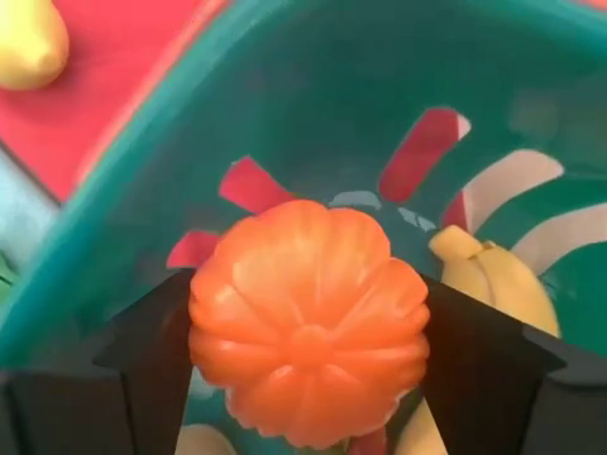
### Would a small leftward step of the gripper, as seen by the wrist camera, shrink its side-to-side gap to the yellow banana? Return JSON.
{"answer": "no"}

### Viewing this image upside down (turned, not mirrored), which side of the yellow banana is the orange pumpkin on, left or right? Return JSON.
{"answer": "right"}

